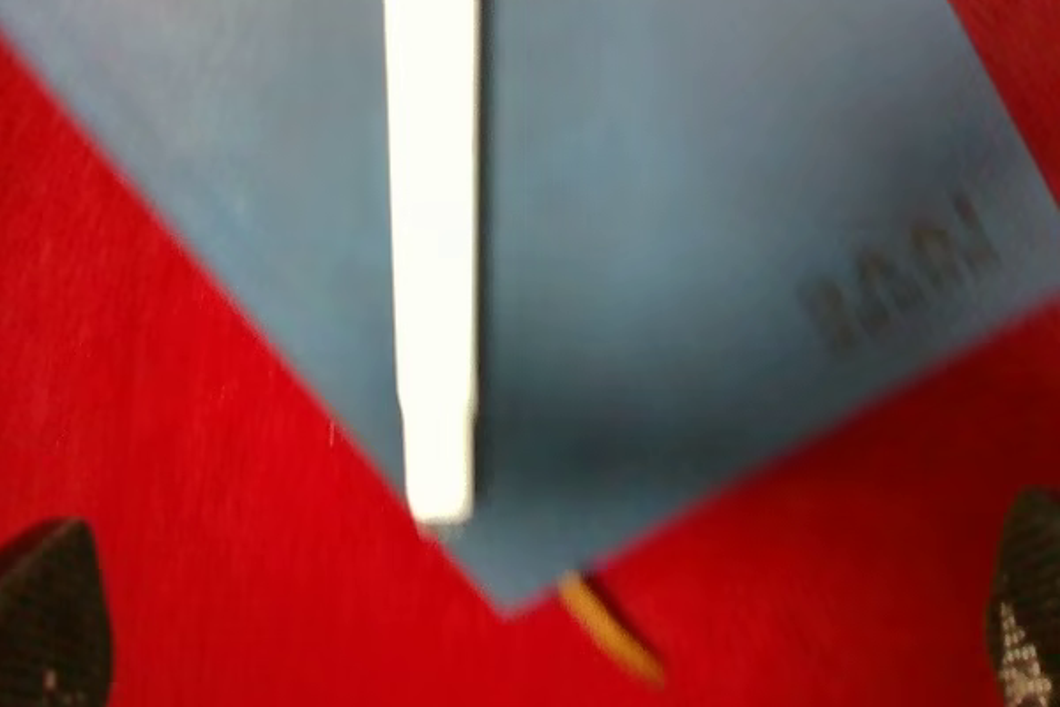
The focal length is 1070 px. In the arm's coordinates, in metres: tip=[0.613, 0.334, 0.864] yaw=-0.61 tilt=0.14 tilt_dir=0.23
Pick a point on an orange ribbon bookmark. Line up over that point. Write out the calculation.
Orange ribbon bookmark: at (610, 630)
Spot straight below the gripper: (472, 317)
Offset right in the image ≈ 0.034 m
Offset up in the image ≈ -0.089 m
Image right, in the arm's axes = (cos(yaw), sin(yaw)) = (cos(-0.61), sin(-0.61)) = (0.820, -0.573)
Image up, in the arm's axes = (-sin(yaw), cos(yaw)) = (0.573, 0.820)
Move = offset right × image right + offset up × image up = 0.034 × (0.820, -0.573) + (-0.089) × (0.573, 0.820) = (-0.023, -0.092) m
Goal = tip + move = (0.613, 0.334) + (-0.023, -0.092) = (0.590, 0.242) m
Length of the move = √((-0.023)² + (-0.092)²) = 0.095 m
Already lined up (within 0.02 m)? 0.095 ≥ 0.02, so no
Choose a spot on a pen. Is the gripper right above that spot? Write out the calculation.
Pen: at (433, 244)
Spot straight below the gripper: (472, 317)
Offset right in the image ≈ -0.008 m
Offset up in the image ≈ 0.015 m
Image right, in the arm's axes = (cos(yaw), sin(yaw)) = (cos(-0.61), sin(-0.61)) = (0.820, -0.573)
Image up, in the arm's axes = (-sin(yaw), cos(yaw)) = (0.573, 0.820)
Move = offset right × image right + offset up × image up = -0.008 × (0.820, -0.573) + 0.015 × (0.573, 0.820) = (0.002, 0.017) m
Goal = tip + move = (0.613, 0.334) + (0.002, 0.017) = (0.615, 0.351) m
Length of the move = √(0.002² + 0.017²) = 0.017 m
Lined up (within 0.02 m)? 0.017 < 0.02, so yes
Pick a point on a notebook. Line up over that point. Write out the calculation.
Notebook: at (707, 156)
Spot straight below the gripper: (472, 317)
Offset right in the image ≈ 0.049 m
Offset up in the image ≈ 0.031 m
Image right, in the arm's axes = (cos(yaw), sin(yaw)) = (cos(-0.61), sin(-0.61)) = (0.820, -0.573)
Image up, in the arm's axes = (-sin(yaw), cos(yaw)) = (0.573, 0.820)
Move = offset right × image right + offset up × image up = 0.049 × (0.820, -0.573) + 0.031 × (0.573, 0.820) = (0.058, -0.003) m
Goal = tip + move = (0.613, 0.334) + (0.058, -0.003) = (0.671, 0.331) m
Length of the move = √(0.058² + (-0.003)²) = 0.058 m
Already lined up (within 0.02 m)? 0.058 ≥ 0.02, so no
